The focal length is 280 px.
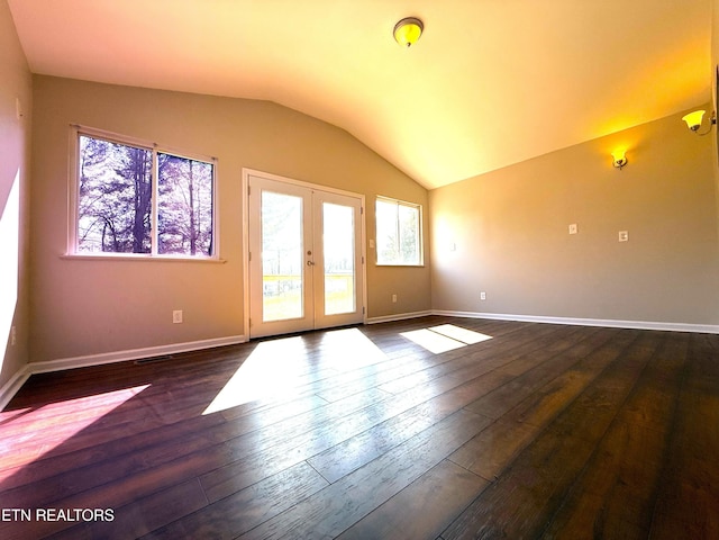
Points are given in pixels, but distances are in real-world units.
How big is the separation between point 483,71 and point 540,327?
3001 millimetres

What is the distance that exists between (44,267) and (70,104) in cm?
135

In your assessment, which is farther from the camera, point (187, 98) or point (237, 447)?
point (187, 98)

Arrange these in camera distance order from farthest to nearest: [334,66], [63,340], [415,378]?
[334,66]
[63,340]
[415,378]

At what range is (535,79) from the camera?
2928 millimetres

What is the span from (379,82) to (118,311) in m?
3.41

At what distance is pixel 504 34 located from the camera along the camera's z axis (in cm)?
250

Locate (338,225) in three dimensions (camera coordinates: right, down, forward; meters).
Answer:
(-0.29, -0.63, 4.03)

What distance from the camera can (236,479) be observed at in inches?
37.6

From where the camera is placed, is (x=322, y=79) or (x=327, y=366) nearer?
(x=327, y=366)

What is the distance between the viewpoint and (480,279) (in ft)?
15.2

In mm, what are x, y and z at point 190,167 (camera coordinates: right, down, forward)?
(-1747, -1062, 2936)

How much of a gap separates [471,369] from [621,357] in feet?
4.32

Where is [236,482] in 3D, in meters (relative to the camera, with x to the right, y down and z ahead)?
(-0.41, 0.70, 0.94)

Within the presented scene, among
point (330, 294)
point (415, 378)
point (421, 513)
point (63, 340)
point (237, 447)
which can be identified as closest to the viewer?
point (421, 513)

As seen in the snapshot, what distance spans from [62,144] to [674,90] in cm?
572

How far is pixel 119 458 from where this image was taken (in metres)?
1.09

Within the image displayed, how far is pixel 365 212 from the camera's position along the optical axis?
436cm

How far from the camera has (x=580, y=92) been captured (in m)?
3.04

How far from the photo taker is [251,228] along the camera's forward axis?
10.6 ft

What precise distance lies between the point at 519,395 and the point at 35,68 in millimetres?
4108

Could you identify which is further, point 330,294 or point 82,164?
point 330,294

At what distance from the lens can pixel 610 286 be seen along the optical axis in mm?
3512
